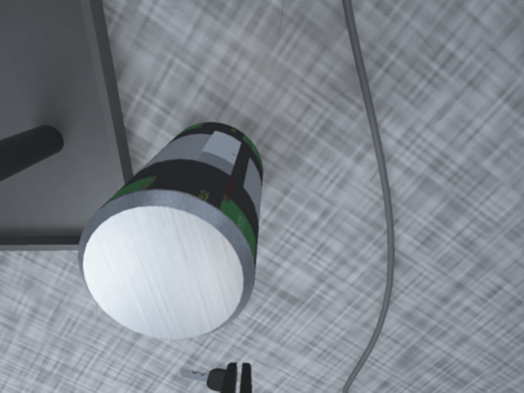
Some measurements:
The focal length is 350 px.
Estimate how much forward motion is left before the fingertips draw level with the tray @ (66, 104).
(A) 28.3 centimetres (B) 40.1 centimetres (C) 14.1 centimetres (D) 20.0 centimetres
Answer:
C
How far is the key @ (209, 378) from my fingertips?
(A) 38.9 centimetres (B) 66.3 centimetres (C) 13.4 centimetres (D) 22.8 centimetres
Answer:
D
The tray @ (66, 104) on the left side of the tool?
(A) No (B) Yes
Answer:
B
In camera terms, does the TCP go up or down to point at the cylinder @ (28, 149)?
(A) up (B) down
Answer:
A
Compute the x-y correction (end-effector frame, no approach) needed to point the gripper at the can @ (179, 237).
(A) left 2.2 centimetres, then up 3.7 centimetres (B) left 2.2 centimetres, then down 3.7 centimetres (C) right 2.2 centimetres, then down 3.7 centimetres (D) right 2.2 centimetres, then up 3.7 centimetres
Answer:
A
